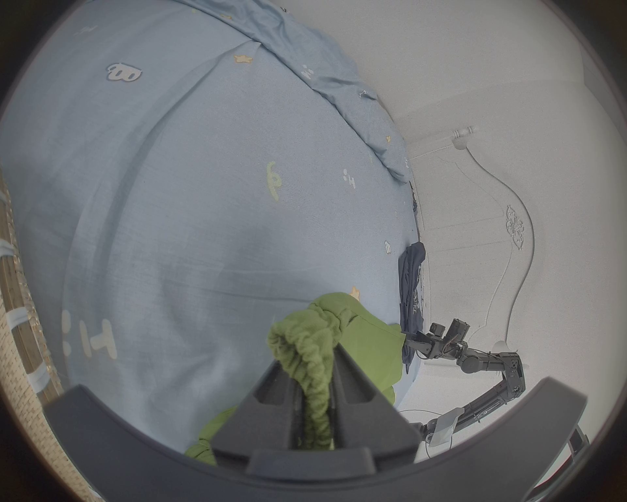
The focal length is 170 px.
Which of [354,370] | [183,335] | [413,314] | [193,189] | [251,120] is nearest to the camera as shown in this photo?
[354,370]

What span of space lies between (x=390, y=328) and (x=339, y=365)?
350 millimetres

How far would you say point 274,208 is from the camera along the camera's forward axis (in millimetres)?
188

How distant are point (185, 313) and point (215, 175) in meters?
0.125

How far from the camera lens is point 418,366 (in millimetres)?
654

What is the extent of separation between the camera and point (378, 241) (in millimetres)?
408

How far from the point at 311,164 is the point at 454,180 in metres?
1.026

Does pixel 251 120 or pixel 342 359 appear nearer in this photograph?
pixel 342 359

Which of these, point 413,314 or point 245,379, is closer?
point 245,379

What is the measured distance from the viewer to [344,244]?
286 millimetres

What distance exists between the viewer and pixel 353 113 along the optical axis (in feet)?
1.279

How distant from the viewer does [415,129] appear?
1.072 meters

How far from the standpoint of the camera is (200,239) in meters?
0.126

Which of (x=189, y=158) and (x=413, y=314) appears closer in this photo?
(x=189, y=158)

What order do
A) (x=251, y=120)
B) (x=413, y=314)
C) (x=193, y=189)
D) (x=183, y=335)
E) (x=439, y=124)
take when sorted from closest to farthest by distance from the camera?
1. (x=183, y=335)
2. (x=193, y=189)
3. (x=251, y=120)
4. (x=413, y=314)
5. (x=439, y=124)

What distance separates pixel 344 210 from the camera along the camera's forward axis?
0.302 meters

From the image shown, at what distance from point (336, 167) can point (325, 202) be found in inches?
3.88

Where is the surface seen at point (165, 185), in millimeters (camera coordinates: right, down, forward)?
(-123, -54, 106)

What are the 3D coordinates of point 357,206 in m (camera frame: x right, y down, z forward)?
(0.092, -0.096, 0.345)

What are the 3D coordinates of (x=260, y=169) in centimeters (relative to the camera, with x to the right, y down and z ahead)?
(-6.1, -9.6, 18.0)

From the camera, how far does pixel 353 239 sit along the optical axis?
312 mm

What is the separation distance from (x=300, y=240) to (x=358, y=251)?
146mm

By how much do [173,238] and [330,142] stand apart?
1.071ft
